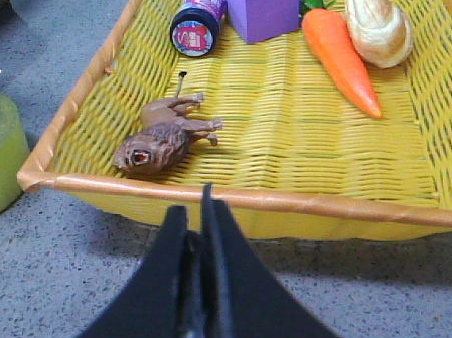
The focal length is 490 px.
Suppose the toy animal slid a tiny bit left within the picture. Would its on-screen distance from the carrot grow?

Yes

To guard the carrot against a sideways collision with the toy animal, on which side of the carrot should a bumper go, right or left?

Left

